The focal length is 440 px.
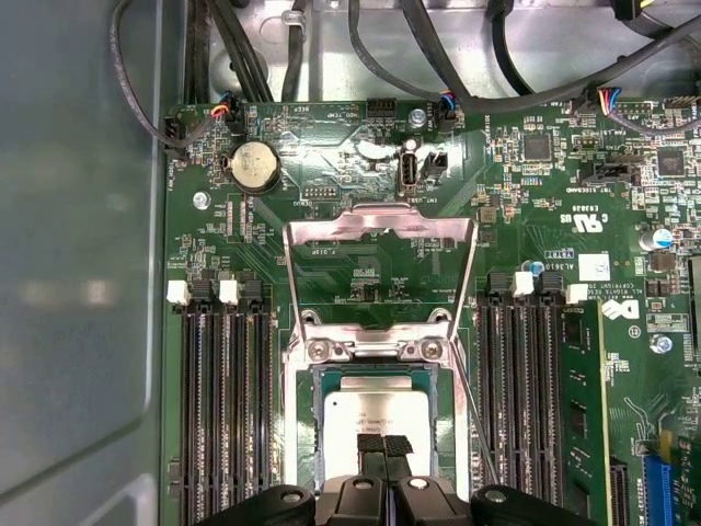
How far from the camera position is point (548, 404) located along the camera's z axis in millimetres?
176

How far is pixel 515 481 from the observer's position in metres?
0.18

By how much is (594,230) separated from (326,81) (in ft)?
0.46

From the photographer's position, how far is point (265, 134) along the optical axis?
0.625ft

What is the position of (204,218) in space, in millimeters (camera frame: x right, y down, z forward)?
(-63, -22, 188)

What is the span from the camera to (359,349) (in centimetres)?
17.8

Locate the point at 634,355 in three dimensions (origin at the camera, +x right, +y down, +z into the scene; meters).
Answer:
(0.121, 0.036, 0.181)

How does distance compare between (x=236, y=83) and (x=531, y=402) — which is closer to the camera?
(x=531, y=402)

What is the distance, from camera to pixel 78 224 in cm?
13.5

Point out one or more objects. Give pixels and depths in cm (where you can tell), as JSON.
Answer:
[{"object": "socket", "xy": [319, 439], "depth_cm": 17.7}, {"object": "cpu cover", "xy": [378, 225]}]

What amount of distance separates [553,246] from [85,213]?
7.04 inches

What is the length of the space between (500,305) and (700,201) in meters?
0.10

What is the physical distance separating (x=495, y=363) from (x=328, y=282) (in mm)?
78

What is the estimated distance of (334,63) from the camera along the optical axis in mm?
208

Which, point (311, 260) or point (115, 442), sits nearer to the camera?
point (115, 442)

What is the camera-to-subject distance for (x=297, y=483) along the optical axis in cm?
17.8

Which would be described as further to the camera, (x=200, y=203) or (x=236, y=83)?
(x=236, y=83)

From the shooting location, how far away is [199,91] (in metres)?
0.21
